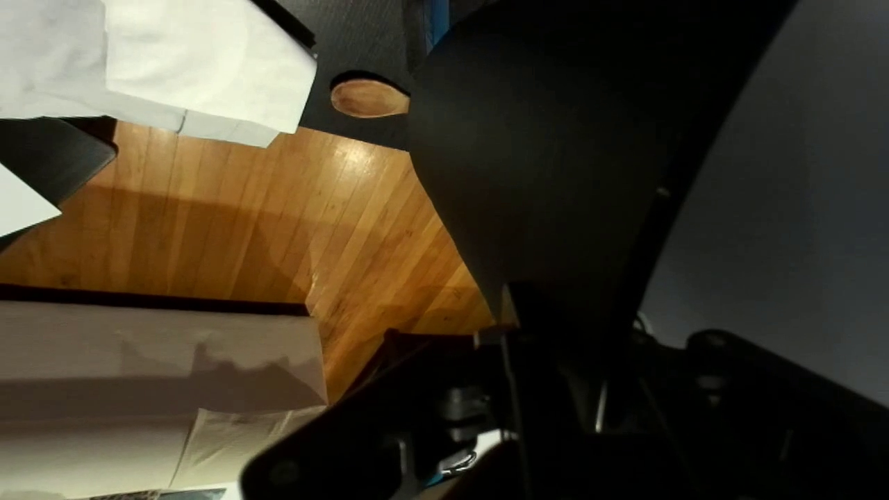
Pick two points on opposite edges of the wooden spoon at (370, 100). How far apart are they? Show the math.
True size: about 4.2 cm
Endpoints: (370, 79), (370, 117)
Size in the image = 117 - 79 = 38 px
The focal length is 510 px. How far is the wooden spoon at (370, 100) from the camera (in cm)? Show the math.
Depth = focal length * true size / size in the image = 510 * 4.2 / 38 = 56.4 cm
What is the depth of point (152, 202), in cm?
142.1
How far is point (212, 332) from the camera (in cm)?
166.5
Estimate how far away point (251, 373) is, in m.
1.62
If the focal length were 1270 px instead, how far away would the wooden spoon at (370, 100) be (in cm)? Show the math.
Depth = focal length * true size / size in the image = 1270 * 4.2 / 38 = 140.4 cm
